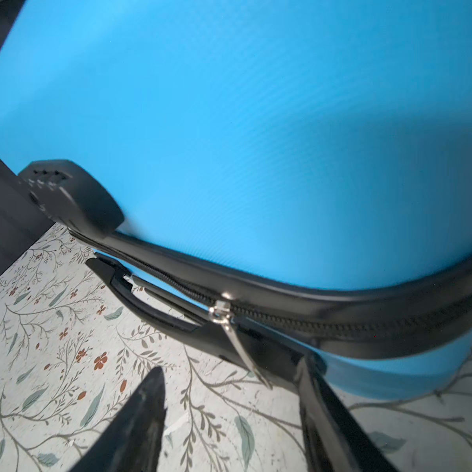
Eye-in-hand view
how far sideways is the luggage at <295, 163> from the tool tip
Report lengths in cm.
Right: 1.3 cm.
